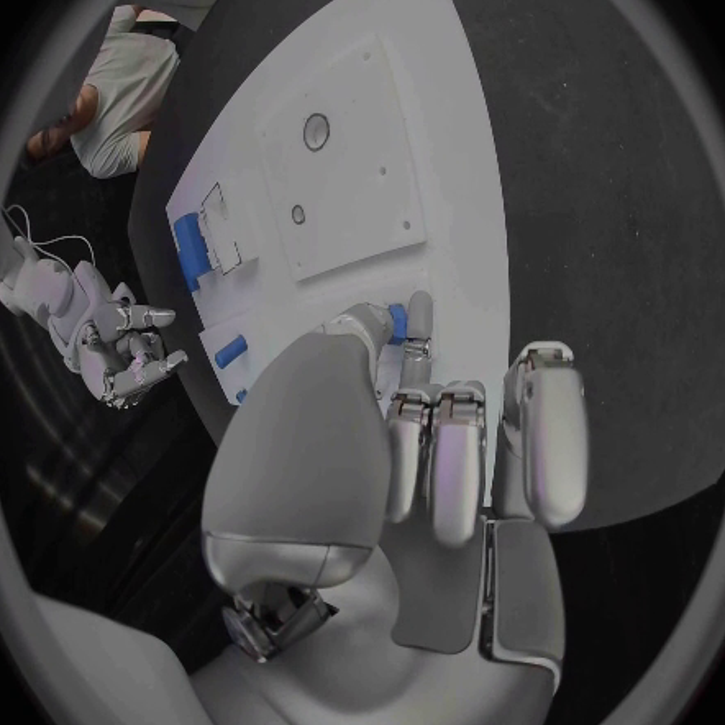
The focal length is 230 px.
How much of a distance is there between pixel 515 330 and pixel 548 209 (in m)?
0.066

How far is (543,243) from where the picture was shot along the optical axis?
98 mm

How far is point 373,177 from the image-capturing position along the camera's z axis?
0.383 feet

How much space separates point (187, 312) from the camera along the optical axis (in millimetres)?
305

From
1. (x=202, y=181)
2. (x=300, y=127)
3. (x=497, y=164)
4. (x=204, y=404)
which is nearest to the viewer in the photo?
(x=497, y=164)

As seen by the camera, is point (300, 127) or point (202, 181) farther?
point (202, 181)

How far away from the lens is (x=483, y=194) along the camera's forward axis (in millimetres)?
100

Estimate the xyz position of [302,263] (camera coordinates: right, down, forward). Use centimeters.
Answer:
(-4.7, -6.2, 16.4)

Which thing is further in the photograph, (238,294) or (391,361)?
(238,294)

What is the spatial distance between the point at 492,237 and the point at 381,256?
73 millimetres

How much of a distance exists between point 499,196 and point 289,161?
0.140 meters

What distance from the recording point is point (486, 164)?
92 millimetres

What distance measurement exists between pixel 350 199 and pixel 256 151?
99 millimetres

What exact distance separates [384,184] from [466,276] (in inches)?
2.65

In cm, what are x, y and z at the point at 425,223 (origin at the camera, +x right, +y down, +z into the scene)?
(3.8, -6.8, 12.2)

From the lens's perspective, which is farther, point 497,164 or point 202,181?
point 202,181

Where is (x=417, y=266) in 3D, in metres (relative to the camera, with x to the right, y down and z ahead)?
(0.035, -0.050, 0.136)

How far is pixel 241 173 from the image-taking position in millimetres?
156

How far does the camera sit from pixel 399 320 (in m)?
0.142

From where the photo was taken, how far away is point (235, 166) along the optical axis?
0.155 m

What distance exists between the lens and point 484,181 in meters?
0.097

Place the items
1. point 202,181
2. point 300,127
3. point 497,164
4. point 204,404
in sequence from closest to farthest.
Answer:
1. point 497,164
2. point 300,127
3. point 202,181
4. point 204,404

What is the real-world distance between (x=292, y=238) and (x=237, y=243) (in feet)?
0.194
